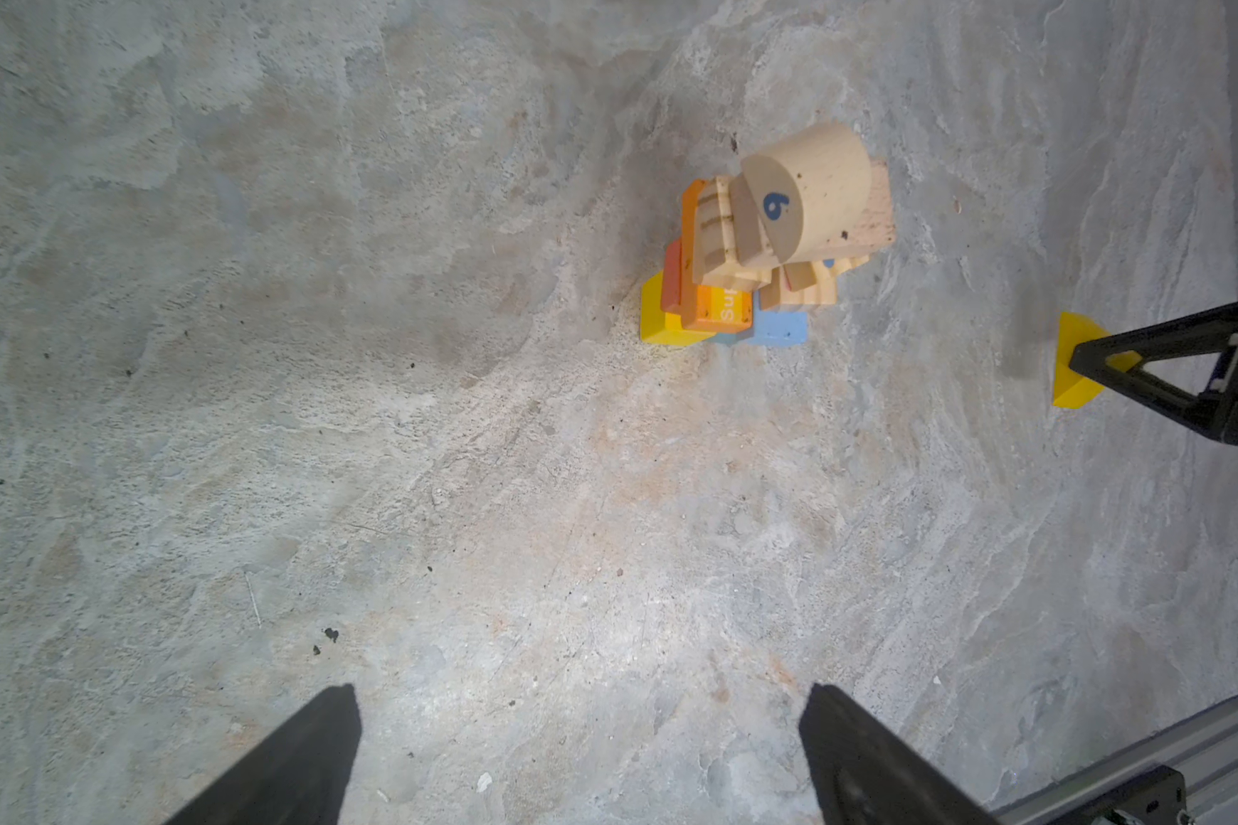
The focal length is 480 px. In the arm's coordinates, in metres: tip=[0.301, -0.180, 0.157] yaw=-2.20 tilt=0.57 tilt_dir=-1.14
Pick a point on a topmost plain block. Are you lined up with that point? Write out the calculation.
Topmost plain block: at (806, 176)
Spot straight below the gripper: (484, 555)
Error right in the image: about 0.084 m
Error up in the image: about 0.128 m
Image right, in the arm's axes = (cos(yaw), sin(yaw)) = (cos(-2.20), sin(-2.20)) = (-0.589, -0.808)
Image up, in the arm's axes = (-sin(yaw), cos(yaw)) = (0.808, -0.589)
Move = error right * image right + error up * image up = 0.084 * (-0.589, -0.808) + 0.128 * (0.808, -0.589) = (0.054, -0.143) m
Target = tip + move = (0.301, -0.180) + (0.054, -0.143) = (0.355, -0.323) m
Distance to move = sqrt(0.054^2 + (-0.143)^2) = 0.153 m
Lined up (within 0.02 m)? 0.153 >= 0.02, so no
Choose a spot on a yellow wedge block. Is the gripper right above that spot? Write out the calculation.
Yellow wedge block: at (1076, 389)
Spot straight below the gripper: (484, 555)
Error right in the image: about 0.371 m
Error up in the image: about 0.086 m
Image right, in the arm's axes = (cos(yaw), sin(yaw)) = (cos(-2.20), sin(-2.20)) = (-0.589, -0.808)
Image up, in the arm's axes = (-sin(yaw), cos(yaw)) = (0.808, -0.589)
Move = error right * image right + error up * image up = 0.371 * (-0.589, -0.808) + 0.086 * (0.808, -0.589) = (-0.149, -0.350) m
Target = tip + move = (0.301, -0.180) + (-0.149, -0.350) = (0.152, -0.530) m
Distance to move = sqrt((-0.149)^2 + (-0.350)^2) = 0.380 m
Lined up (within 0.02 m)? 0.380 >= 0.02, so no
